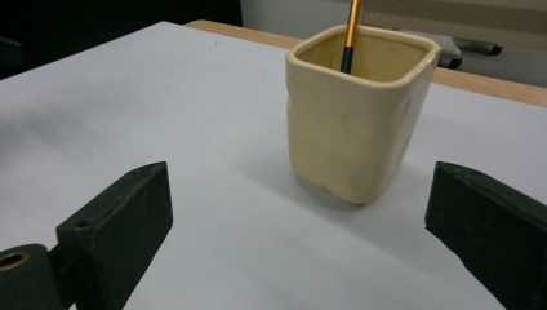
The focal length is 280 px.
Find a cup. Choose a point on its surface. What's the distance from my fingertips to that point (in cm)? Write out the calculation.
Where the fingertips would meet: at (294, 176), depth ≈ 11.2 cm
Cup: at (354, 113), depth ≈ 16.3 cm
Forward = object depth - fingertip depth = 16.3 - 11.2 = 5.1 cm
Right of the fingertips ≈ 3.9 cm
Down from the fingertips ≈ -3.3 cm
Total distance = √(forward² + right² + down²) = √(5.1² + 3.9² + (-3.3)²) = 7.2 cm
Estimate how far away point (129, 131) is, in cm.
31.6
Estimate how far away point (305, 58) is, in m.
0.200
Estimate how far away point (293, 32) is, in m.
1.552
